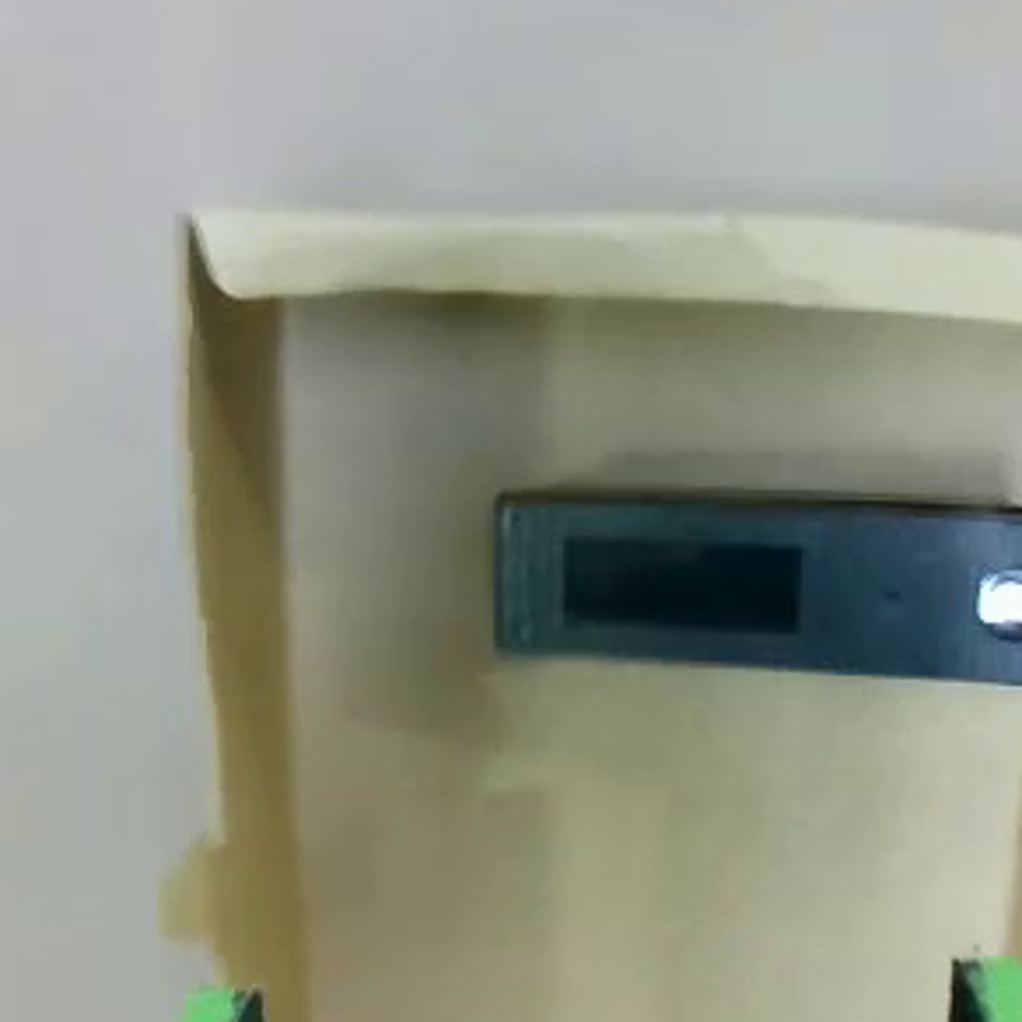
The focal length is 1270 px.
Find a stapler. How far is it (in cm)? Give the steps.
Pixel: (796, 589)
Endpoints: (794, 669), (804, 498)
Apparent span = √((804 - 794)² + (669 - 498)²) = 171 px
Physical span ≈ 3.5 cm
Depth = focal length · physical span / apparent span = 1270 · 3.5 / 171 = 26.0 cm
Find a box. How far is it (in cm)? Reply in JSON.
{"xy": [243, 831], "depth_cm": 24.2}
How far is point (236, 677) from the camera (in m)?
0.242
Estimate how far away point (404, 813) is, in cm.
29.9
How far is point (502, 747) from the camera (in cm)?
29.6
